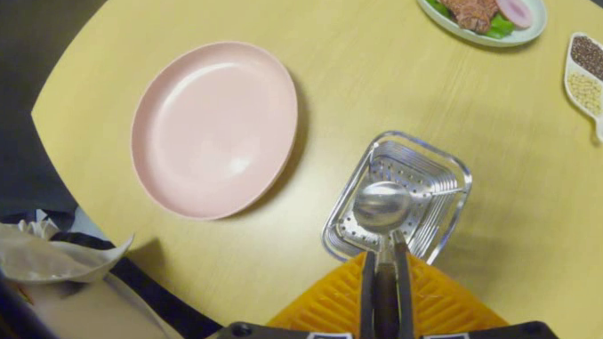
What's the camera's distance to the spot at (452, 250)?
Approx. 0.250 m
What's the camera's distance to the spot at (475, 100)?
Approx. 0.265 m
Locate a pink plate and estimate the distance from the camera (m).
(214, 126), 0.317 m
